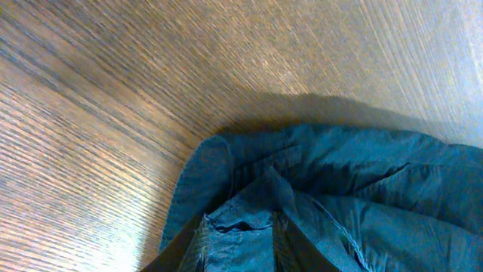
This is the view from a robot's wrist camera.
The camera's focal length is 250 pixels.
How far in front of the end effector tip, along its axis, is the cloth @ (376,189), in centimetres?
Approx. 10.9 cm.
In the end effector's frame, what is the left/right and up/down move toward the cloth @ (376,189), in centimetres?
It's 12.3 cm right and 6.9 cm down in the gripper's frame.
